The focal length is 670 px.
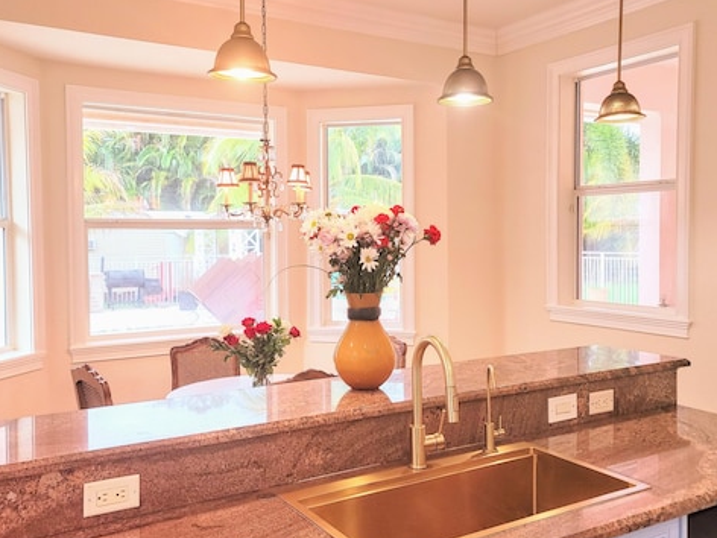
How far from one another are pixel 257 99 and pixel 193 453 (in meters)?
3.51

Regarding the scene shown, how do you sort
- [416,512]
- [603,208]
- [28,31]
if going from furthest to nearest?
[603,208] → [28,31] → [416,512]

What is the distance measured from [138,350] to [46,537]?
3.06m

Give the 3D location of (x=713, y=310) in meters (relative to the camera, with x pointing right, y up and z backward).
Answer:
(1.84, -0.22, -3.42)

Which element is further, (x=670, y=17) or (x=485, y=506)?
(x=670, y=17)

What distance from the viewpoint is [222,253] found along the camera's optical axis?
15.6 feet

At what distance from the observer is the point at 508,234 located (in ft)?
15.5

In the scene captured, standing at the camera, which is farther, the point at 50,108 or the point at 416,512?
the point at 50,108

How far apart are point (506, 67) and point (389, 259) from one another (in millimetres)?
3247

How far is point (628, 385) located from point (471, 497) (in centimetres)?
80

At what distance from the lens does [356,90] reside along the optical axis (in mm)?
4703

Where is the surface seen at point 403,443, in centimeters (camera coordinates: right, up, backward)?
(12, -47, -181)

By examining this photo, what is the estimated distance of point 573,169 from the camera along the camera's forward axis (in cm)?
435

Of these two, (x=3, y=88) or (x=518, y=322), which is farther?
(x=518, y=322)

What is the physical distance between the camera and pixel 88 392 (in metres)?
2.94

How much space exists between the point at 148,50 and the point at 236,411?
8.96 feet

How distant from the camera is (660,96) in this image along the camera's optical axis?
3785 millimetres

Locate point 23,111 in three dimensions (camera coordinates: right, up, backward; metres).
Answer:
(-1.92, 0.90, -3.90)

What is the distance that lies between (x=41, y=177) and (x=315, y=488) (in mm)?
3139

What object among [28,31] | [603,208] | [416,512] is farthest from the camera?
[603,208]

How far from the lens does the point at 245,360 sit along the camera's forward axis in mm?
3102

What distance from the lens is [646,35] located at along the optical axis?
3706 millimetres

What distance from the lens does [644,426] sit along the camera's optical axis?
2.15 meters
